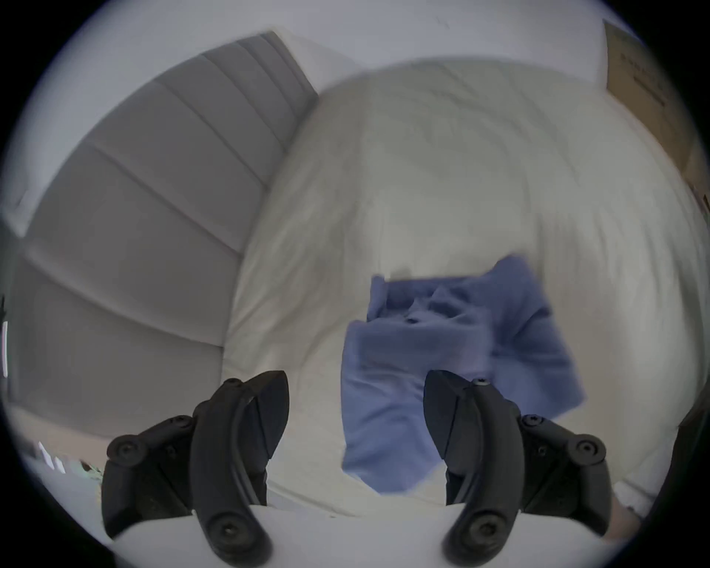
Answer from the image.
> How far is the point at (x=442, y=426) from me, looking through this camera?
79 mm
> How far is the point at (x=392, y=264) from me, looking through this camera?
234 mm
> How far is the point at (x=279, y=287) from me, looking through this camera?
288 mm
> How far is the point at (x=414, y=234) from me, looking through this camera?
237 mm
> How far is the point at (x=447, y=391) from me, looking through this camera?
83 mm
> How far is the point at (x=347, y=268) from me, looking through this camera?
256 mm
